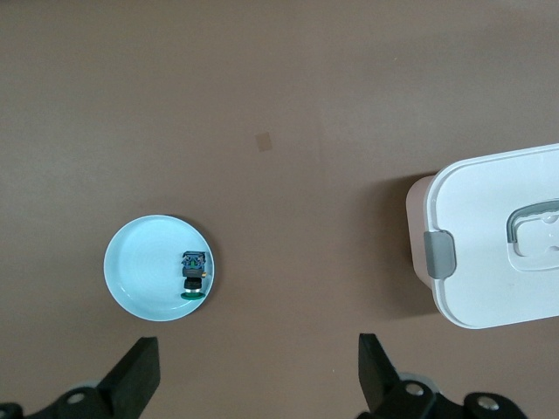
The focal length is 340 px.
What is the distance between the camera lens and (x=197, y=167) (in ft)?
1.900

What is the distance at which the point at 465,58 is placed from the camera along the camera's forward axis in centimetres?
58.1

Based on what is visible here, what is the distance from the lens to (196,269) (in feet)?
1.855

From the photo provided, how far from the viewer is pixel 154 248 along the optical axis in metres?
0.586

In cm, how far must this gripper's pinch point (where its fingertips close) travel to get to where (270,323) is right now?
46.7

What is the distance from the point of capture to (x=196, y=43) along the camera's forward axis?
1.836 feet

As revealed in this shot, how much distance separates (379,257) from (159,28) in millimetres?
541

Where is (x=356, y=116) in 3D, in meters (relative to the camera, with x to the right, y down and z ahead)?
(0.128, -0.167, 0.582)

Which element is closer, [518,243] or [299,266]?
[518,243]

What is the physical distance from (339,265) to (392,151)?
22.2 cm

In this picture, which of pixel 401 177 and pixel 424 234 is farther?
pixel 401 177

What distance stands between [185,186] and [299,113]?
231mm

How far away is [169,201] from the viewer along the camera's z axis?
583 millimetres

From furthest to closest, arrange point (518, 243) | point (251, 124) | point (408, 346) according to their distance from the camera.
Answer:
point (408, 346) > point (251, 124) > point (518, 243)

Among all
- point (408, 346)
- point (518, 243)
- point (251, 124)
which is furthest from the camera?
point (408, 346)

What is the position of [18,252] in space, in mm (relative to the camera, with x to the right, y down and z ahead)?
(-456, 68, 580)

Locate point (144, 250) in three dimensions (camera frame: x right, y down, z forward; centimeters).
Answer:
(-23.9, 6.4, 58.6)

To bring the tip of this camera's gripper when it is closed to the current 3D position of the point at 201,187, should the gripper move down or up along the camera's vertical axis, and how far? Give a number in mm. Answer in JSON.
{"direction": "up", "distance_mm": 107}

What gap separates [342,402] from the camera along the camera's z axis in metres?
0.631

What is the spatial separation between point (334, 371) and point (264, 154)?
41.7cm

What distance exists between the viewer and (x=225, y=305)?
23.78 inches

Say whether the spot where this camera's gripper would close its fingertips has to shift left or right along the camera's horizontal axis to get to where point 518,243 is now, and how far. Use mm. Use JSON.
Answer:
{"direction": "right", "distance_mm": 326}

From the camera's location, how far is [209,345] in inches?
24.00

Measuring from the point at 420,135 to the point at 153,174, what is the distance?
1.534ft

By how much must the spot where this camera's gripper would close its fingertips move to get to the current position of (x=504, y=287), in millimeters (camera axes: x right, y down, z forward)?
(314, 40, 294)

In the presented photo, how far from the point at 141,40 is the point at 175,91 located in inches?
3.88

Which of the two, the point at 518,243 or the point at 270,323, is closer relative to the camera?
the point at 518,243
